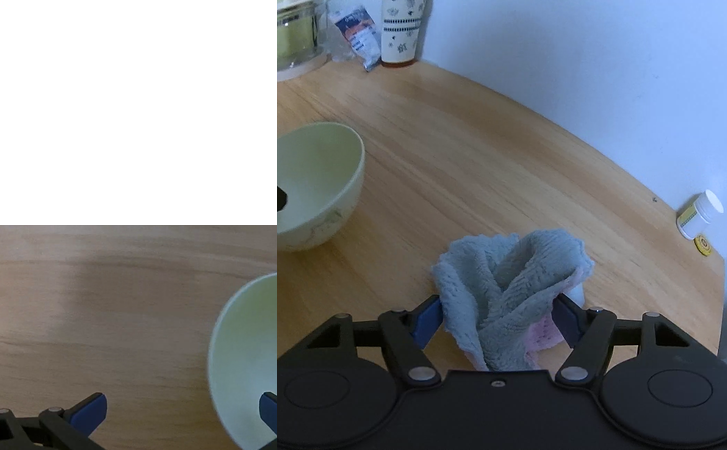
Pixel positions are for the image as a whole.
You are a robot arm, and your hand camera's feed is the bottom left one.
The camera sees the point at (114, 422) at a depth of 0.200 m.
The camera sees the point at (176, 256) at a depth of 0.234 m.
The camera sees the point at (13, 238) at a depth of 0.269 m.
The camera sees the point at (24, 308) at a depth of 0.238 m.
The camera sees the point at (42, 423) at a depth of 0.086 m.
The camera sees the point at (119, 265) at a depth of 0.238 m.
